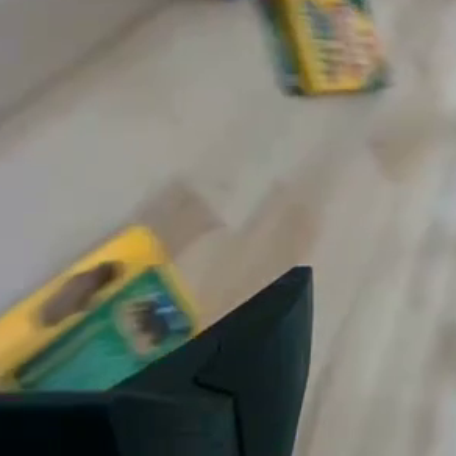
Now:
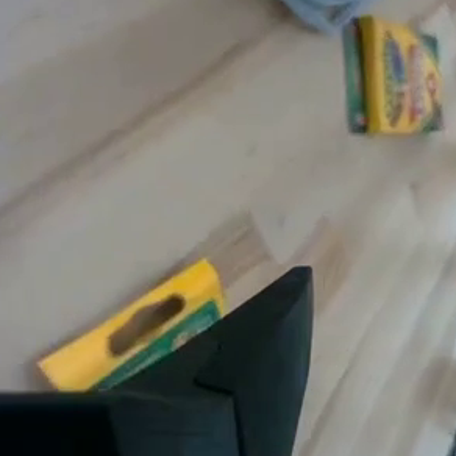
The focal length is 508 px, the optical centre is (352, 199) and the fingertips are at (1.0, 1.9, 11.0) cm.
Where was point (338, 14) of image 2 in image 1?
out of view
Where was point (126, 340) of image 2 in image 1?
[57, 311]
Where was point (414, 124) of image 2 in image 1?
[357, 80]
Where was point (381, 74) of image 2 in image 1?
[306, 34]
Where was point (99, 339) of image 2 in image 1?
[26, 312]
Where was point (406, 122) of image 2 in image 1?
[347, 80]
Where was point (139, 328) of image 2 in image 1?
[72, 298]
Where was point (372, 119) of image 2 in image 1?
[306, 81]
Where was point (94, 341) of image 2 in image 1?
[21, 314]
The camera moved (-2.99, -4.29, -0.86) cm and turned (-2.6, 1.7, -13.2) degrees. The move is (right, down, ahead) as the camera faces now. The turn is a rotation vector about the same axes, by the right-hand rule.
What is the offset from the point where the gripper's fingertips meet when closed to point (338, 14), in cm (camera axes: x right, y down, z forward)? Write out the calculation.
In image 1: out of view, so can't triangulate
Depth by eye ≈ 27.4 cm
Right of the camera = (x − centre x) × depth / focal length = (338 − 352) × 27.4 / 508 = -0.8 cm
Down from the camera = (y − centre y) × depth / focal length = (14 − 199) × 27.4 / 508 = -10.0 cm
From the fingertips = (right, down, depth) − fingertips = (-0.8, -10.0, 27.4) − (1.0, 1.9, 11.0) = (-1.8, -11.9, 16.4) cm
Between the fingers? no
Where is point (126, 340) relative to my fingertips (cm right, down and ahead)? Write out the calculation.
In image 1: (57, 311)
Lens distortion: small
Without the rotation = (57, 311) rotated by (2.6, -1.7, 13.2) degrees = (23, 216)
Disparity in y = 216 − 340 = -124 px
Pixels from centre = 216 − 199 = 17 px
Depth = (focal length × move down − pixels from centre × move ahead) / disparity = (508 × (-4.29) − 17 × (-0.86)) / (-124) = (-2179.32 − (-14.62)) / (-124) = -2164.7 / (-124) = 17.5 cm
Right of the camera = (x − centre x) × depth / focal length = (126 − 352) × 17.5 / 508 = -7.8 cm
Down from the camera = (y − centre y) × depth / focal length = (340 − 199) × 17.5 / 508 = 4.9 cm
From the fingertips = (right, down, depth) − fingertips = (-7.8, 4.9, 17.5) − (1.0, 1.9, 11.0) = (-8.8, 3.0, 6.5) cm
Between the fingers? no
